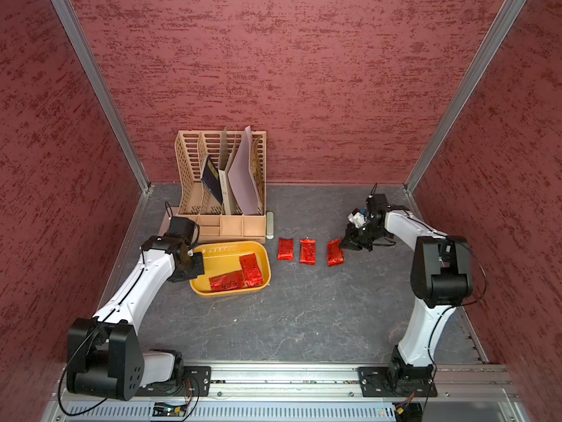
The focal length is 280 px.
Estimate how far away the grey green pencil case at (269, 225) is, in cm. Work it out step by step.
Opposite edges: (269, 211), (269, 239)
Real size ≈ 11.1 cm
Size in pixels = 239 - 211 = 28 px
Depth = focal length · real size / size in pixels = 280 · 11.1 / 28 = 111.0 cm
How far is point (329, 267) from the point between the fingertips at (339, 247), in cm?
8.2
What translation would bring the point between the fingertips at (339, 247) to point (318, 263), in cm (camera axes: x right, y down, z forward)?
-7.5, 6.0, 0.4
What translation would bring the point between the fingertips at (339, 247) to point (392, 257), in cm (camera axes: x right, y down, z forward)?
20.3, 4.2, 3.1
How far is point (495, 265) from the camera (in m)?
0.813
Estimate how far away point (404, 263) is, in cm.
100.2
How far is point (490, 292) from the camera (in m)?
0.827
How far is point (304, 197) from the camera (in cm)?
119.9
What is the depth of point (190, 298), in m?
0.908
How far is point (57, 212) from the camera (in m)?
0.746
